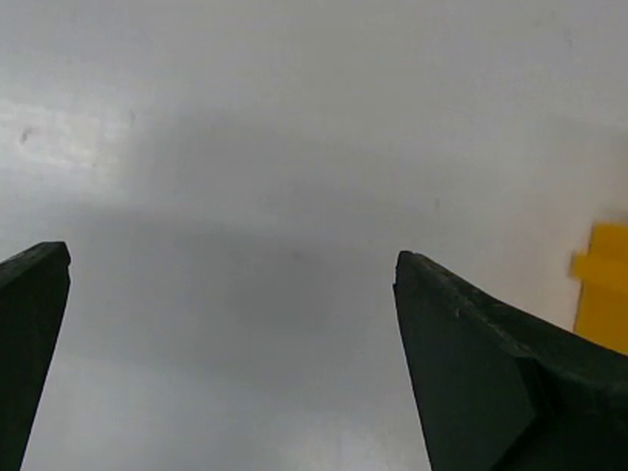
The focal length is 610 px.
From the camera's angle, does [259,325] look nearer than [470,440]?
No

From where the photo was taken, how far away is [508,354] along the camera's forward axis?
88 millimetres

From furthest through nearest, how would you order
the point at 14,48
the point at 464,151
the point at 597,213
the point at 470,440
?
the point at 597,213 → the point at 464,151 → the point at 14,48 → the point at 470,440

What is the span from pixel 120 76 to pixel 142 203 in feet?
0.200

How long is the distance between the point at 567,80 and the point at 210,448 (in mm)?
267

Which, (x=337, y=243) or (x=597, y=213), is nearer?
(x=337, y=243)

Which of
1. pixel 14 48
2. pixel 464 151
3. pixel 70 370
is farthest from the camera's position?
pixel 464 151

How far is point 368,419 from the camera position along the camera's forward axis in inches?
12.75

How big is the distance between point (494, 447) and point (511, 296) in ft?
0.840

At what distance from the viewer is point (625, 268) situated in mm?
315

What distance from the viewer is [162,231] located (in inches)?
11.23

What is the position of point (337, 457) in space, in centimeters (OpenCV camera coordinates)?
(1.2, 11.4, 32.2)

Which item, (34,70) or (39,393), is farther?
(34,70)

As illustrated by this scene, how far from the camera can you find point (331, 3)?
29.3 cm

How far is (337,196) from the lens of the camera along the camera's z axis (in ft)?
1.002

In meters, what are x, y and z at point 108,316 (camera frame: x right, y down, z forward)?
(-0.098, 0.039, 0.283)

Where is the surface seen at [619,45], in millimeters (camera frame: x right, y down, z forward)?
(165, -103, 336)

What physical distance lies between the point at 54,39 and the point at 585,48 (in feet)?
0.896

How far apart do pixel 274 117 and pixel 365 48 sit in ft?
0.190

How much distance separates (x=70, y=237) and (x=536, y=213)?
0.240 meters

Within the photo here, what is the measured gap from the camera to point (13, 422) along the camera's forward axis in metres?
0.116

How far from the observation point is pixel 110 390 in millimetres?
288

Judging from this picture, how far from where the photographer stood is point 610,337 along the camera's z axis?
0.324m
